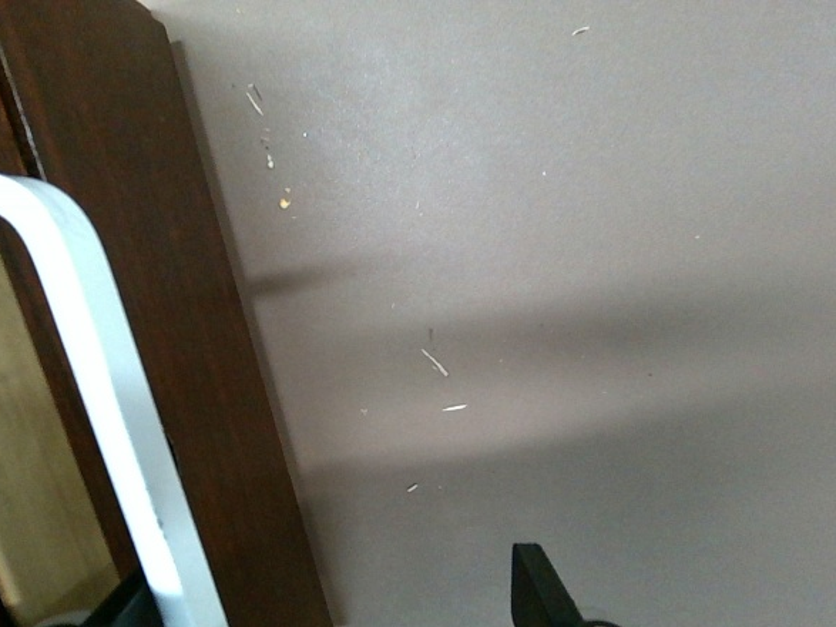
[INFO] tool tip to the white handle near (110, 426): 8.2 cm
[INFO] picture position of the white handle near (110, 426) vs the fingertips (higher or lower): higher
